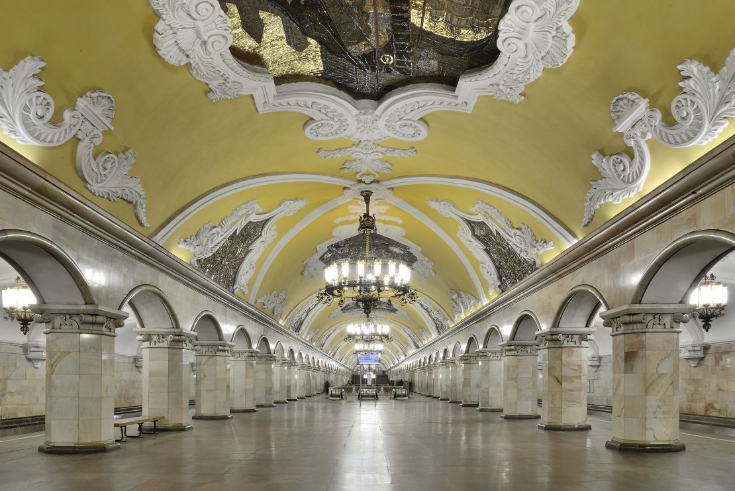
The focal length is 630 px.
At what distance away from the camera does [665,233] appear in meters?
8.64

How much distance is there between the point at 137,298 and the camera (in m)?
12.5

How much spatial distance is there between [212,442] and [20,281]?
18.8ft

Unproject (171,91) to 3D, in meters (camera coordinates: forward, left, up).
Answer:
(8.85, 2.76, 2.17)

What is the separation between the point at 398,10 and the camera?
8.38 m

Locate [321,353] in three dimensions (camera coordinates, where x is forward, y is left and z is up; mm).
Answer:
(44250, 3229, -7574)

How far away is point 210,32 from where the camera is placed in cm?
803

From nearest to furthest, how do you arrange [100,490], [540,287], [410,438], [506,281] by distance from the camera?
[100,490], [410,438], [540,287], [506,281]

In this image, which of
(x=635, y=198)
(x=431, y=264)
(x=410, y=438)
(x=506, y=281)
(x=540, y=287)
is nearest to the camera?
(x=635, y=198)

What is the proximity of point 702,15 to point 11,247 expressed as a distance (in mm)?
8624

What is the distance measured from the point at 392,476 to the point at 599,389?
692 inches

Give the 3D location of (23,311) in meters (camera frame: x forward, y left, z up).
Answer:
(12.59, 6.87, -1.32)

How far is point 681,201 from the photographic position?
316 inches

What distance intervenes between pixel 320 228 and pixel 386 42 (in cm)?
1038

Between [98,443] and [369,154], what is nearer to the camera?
[98,443]

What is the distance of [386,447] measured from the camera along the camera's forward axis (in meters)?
9.99

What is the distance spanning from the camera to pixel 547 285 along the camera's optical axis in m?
14.1

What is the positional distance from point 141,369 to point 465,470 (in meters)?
17.9

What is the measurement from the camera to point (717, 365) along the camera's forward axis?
1548 cm

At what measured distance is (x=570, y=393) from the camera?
13312 mm

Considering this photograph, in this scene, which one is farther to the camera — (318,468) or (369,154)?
(369,154)

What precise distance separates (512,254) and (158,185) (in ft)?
29.5

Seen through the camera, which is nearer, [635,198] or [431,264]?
[635,198]
